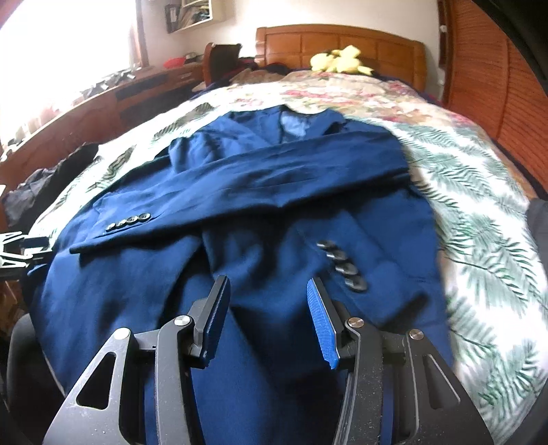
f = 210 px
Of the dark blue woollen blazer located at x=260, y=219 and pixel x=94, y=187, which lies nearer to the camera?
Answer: the dark blue woollen blazer located at x=260, y=219
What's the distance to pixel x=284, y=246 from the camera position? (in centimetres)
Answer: roughly 17.6 cm
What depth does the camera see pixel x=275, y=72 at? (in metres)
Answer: roughly 1.296 m
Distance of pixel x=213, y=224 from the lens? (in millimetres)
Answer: roughly 173 mm
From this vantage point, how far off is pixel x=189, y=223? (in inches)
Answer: roughly 6.6 in
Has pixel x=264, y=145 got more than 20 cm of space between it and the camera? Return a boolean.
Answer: true
